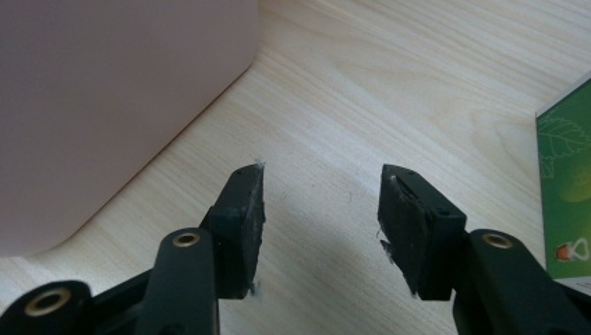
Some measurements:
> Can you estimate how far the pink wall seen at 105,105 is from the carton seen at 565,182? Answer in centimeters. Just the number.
17.9
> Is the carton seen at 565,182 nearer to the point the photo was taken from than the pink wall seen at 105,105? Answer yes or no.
no
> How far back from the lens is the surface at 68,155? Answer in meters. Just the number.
0.100
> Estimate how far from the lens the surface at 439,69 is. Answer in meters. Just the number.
0.166
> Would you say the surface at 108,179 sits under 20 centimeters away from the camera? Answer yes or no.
yes
